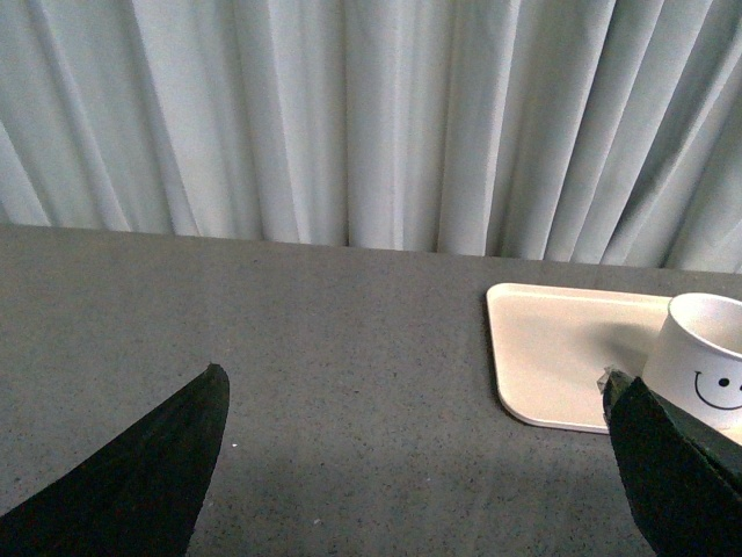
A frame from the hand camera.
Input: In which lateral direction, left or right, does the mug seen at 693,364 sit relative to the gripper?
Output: Looks like right.
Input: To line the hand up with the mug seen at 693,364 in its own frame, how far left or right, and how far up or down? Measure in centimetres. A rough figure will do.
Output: Shift 24 centimetres right and 16 centimetres down.
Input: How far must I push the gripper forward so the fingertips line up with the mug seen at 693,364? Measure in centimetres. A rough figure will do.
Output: 19 centimetres more.
